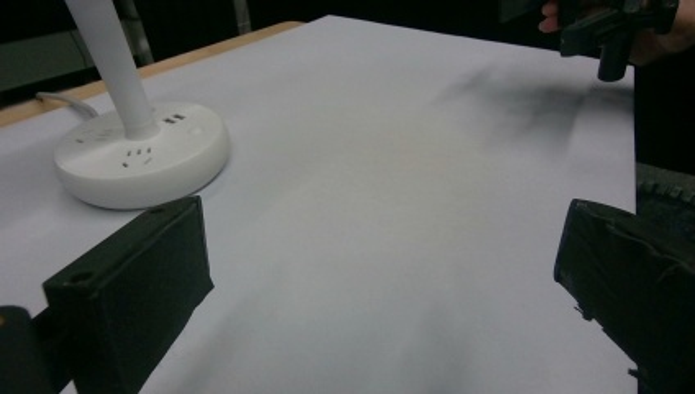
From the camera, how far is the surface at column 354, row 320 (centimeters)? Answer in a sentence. Along the camera's viewing axis, the surface at column 354, row 320 is 17.9 centimeters out.
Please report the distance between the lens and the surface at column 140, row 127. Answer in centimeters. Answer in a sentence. The depth of the surface at column 140, row 127 is 25.2 centimeters.
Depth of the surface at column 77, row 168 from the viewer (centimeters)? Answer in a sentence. In camera coordinates, the surface at column 77, row 168 has a depth of 23.0 centimeters.
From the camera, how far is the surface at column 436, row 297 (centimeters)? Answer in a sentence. In this image, the depth of the surface at column 436, row 297 is roughly 19.1 centimeters.
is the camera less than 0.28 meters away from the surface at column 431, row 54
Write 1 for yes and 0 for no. 0
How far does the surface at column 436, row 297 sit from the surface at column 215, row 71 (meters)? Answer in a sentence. Taking depth into account, the surface at column 215, row 71 and the surface at column 436, row 297 are 0.397 meters apart.
